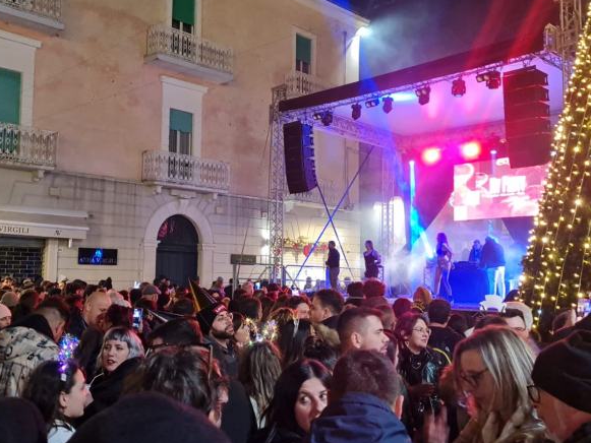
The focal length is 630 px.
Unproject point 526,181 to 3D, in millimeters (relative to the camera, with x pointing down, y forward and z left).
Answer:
(-1179, 18931, -6741)

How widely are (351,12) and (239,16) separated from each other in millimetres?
5334

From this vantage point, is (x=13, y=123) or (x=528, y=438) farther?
(x=13, y=123)

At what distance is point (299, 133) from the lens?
1672 centimetres

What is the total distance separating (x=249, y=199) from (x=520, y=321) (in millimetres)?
15004

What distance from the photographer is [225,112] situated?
63.1 ft

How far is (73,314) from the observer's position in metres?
6.86

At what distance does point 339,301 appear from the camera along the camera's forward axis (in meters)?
5.79

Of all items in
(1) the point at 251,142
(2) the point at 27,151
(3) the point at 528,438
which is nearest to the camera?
(3) the point at 528,438

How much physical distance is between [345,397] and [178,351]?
0.66 meters

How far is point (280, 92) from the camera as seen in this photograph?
17.9 meters

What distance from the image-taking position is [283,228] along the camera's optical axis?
743 inches

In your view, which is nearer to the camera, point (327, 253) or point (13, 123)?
point (13, 123)

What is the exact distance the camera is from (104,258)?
16.1 meters

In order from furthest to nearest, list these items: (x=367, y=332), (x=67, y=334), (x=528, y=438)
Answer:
(x=67, y=334), (x=367, y=332), (x=528, y=438)

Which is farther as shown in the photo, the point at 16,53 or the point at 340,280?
the point at 340,280

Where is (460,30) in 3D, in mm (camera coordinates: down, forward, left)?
(-6156, 20703, -5303)

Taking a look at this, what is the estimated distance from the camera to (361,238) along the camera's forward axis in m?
24.2

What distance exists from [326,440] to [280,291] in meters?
8.58

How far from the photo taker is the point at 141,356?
3.89m

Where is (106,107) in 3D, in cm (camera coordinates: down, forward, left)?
(-302, 1648, 499)

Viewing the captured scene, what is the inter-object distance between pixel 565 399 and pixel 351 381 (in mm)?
676

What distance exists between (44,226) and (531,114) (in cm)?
1083
